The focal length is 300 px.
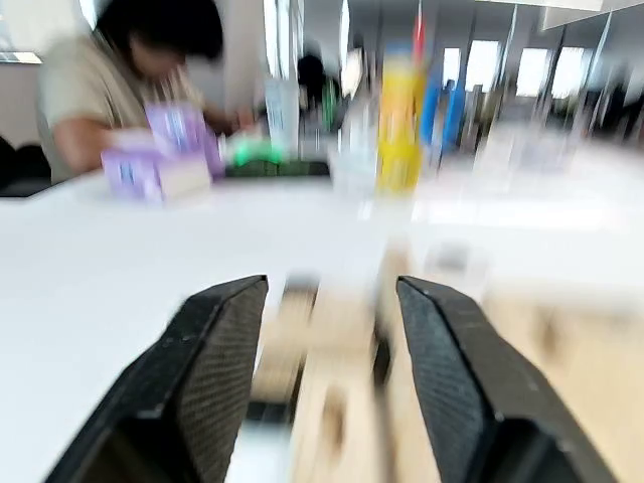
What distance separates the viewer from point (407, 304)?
9.0 centimetres

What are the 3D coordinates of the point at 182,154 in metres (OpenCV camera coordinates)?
(-0.223, -0.166, 0.468)

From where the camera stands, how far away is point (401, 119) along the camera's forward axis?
454mm

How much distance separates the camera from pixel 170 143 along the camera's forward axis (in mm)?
466

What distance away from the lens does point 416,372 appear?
83 mm

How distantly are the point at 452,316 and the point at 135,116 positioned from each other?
0.990 m

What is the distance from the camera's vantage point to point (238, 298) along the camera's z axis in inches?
2.99

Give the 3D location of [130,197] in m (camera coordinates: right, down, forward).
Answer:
(-0.245, -0.080, 0.379)

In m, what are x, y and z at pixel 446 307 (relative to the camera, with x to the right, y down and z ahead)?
(0.027, 0.010, 0.068)

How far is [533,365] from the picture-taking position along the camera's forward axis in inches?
2.25

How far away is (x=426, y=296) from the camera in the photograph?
0.244ft

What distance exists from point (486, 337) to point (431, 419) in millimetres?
26

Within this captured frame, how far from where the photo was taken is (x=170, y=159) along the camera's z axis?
44.7cm

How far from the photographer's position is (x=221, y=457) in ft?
0.219
